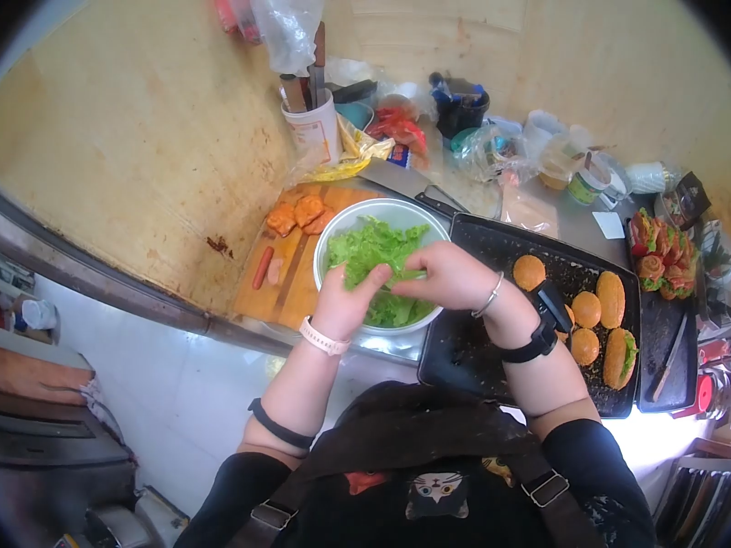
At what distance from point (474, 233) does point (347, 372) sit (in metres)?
0.918

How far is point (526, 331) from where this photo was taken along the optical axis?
26.5 centimetres

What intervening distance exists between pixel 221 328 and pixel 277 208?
33.0cm

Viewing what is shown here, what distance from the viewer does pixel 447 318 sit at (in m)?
0.565

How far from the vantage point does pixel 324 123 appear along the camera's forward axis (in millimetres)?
619

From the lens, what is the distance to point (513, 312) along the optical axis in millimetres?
266

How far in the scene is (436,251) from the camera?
0.978 feet

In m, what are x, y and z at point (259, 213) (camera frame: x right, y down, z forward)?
(-0.260, -0.150, 0.647)

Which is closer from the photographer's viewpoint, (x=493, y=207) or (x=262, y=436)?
(x=262, y=436)

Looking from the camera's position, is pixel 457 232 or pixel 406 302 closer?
pixel 406 302

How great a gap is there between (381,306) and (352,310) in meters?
0.161

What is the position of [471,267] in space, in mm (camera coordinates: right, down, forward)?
(111, -8, 280)

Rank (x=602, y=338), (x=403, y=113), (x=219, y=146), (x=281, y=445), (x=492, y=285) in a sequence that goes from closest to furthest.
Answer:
(x=492, y=285), (x=281, y=445), (x=219, y=146), (x=602, y=338), (x=403, y=113)

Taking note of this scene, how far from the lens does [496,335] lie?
0.289 meters

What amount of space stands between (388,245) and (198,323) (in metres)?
0.425

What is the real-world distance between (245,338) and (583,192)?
1040 millimetres

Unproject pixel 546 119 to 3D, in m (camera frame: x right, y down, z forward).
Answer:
(0.577, -0.503, 0.662)

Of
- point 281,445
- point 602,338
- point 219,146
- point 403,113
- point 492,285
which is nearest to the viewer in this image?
point 492,285

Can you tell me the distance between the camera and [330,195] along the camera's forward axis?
690 millimetres

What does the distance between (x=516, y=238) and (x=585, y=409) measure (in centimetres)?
47.6

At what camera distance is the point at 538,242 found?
607mm

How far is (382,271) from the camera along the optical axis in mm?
324

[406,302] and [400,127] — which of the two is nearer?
[406,302]
